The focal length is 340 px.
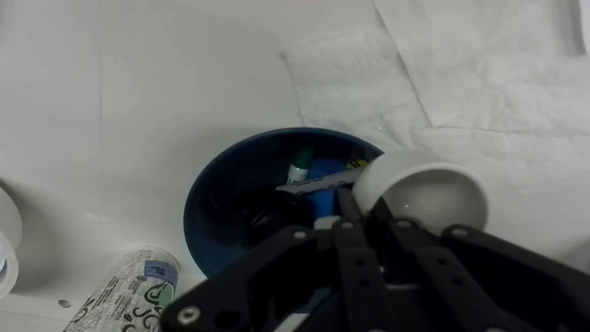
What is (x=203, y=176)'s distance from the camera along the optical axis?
0.224m

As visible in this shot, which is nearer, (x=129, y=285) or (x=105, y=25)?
(x=105, y=25)

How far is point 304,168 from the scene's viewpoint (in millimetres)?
273

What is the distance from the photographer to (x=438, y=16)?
236 mm

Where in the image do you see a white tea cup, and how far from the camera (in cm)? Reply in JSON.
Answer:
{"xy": [430, 196], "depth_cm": 19.3}

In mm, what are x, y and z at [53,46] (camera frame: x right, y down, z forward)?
(-177, -88, 247)

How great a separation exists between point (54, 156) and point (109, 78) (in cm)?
9.3

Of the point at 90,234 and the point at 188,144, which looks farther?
the point at 90,234

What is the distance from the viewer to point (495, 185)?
306 millimetres

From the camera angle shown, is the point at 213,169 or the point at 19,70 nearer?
the point at 213,169

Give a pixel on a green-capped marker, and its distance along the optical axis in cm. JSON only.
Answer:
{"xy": [298, 168], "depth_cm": 27.4}

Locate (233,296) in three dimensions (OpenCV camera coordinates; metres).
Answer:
(-0.017, 0.035, 0.091)

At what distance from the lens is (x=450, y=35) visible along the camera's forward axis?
0.794 feet

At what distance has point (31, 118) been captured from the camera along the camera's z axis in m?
0.273

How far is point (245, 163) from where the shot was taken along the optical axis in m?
0.271

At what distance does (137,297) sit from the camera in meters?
0.283

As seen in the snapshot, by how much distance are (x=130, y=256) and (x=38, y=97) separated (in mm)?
158

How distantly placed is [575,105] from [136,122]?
0.352 meters

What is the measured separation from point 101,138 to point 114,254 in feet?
0.433
